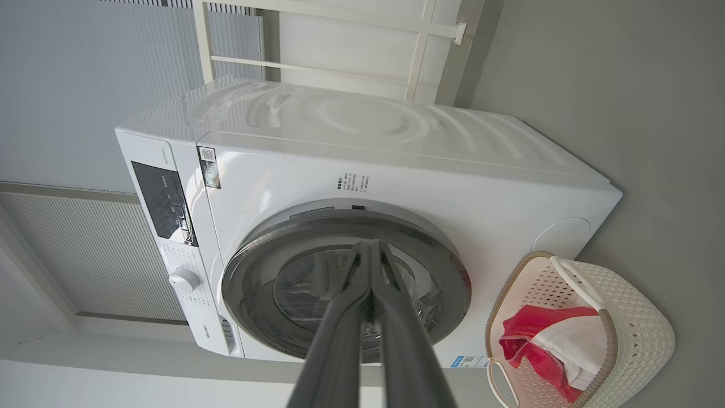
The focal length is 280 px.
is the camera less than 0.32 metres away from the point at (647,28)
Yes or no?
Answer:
No.
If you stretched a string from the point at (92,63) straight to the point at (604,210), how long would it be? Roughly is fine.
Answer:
1.74 metres.
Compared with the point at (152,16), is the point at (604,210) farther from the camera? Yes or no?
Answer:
No.
